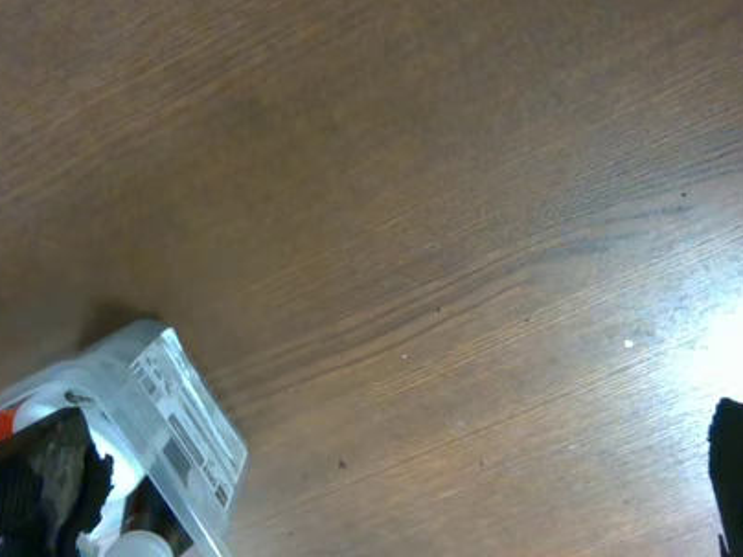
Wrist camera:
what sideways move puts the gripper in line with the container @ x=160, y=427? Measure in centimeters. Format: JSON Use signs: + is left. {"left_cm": 11}
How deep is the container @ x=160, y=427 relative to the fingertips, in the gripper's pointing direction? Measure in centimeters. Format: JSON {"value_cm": 15}
